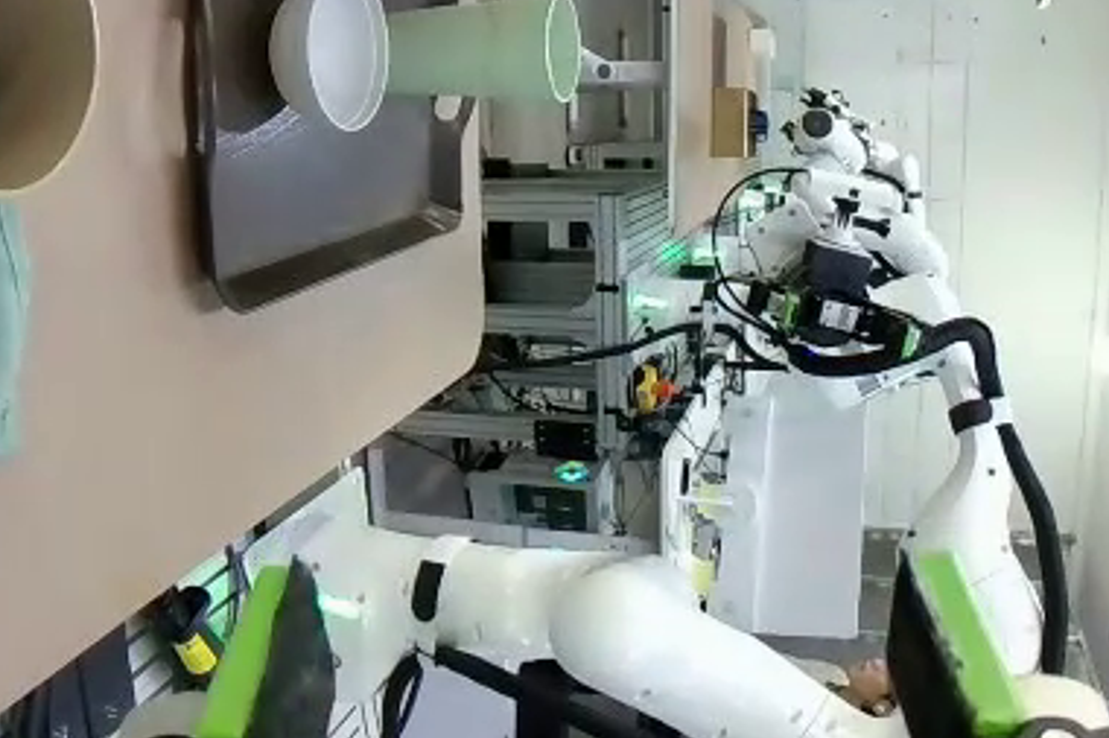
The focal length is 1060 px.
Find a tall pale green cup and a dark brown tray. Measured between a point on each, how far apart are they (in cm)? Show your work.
Tall pale green cup: at (506, 48), depth ≈ 78.1 cm
Dark brown tray: at (304, 205), depth ≈ 74.5 cm
Offset across the image ≈ 18.8 cm
Depth offset = 78.1 - 74.5 = 3.6 cm
Distance = √(offset across the image² + depth offset²) = √(18.8² + 3.6²) = 19.1 cm
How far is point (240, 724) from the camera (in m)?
0.098
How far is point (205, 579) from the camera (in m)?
0.847
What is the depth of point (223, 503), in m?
0.652
